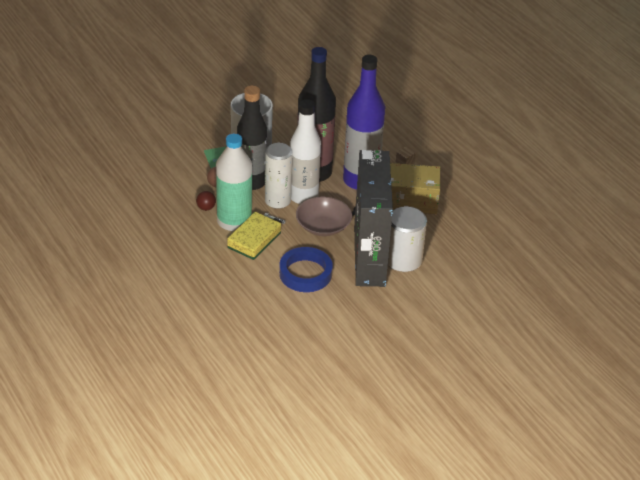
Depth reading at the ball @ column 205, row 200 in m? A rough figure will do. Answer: 2.9
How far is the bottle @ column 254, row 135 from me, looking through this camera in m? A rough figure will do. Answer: 2.9
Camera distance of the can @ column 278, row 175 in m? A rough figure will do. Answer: 2.9
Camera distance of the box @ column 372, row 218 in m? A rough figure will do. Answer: 2.7
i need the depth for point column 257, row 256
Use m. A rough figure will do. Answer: 2.9
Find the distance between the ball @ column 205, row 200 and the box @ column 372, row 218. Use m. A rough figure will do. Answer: 0.4
